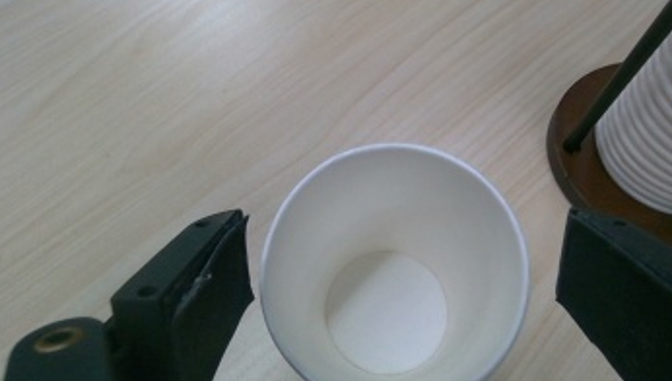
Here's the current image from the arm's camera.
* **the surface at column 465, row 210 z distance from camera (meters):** 0.137
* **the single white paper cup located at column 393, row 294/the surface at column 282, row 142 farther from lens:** surface at column 282, row 142
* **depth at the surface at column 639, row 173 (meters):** 0.176
